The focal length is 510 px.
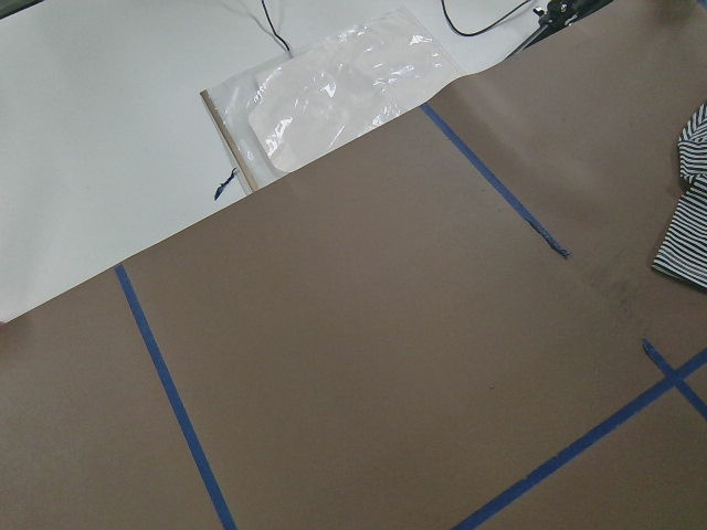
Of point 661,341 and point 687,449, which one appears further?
point 661,341

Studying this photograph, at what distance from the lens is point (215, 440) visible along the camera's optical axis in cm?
47.2

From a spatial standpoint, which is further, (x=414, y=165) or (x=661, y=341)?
(x=414, y=165)

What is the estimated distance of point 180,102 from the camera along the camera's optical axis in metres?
0.804

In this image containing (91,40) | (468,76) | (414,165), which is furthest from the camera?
(91,40)

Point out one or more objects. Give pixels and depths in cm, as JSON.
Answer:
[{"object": "plastic bag", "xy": [344, 83], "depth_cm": 79.8}]

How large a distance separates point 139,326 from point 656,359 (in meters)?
0.503

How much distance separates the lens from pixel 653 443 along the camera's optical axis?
0.440 m

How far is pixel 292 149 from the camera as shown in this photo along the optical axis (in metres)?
0.746

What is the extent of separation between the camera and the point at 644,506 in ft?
1.376

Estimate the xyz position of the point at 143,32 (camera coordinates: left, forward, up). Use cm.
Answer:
(36.4, 88.4, 40.6)

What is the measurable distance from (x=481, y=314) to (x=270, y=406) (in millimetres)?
222

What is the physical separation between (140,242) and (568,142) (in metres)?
0.555

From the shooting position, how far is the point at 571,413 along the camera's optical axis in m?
0.457

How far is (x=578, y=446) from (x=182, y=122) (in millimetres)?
684

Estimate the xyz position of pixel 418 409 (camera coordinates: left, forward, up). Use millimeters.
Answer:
(-58, 469, -129)

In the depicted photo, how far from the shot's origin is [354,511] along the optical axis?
17.15 inches

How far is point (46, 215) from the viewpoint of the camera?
725mm
